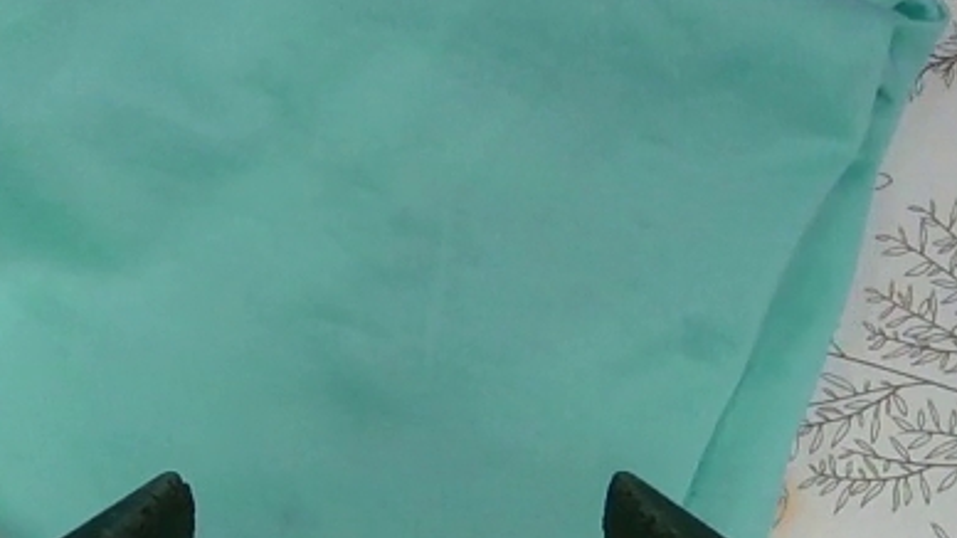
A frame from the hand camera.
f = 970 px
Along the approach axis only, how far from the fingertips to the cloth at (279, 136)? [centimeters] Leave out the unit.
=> 10.2
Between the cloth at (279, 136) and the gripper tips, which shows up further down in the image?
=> the gripper tips
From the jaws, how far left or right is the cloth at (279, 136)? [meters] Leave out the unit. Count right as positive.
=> -0.027
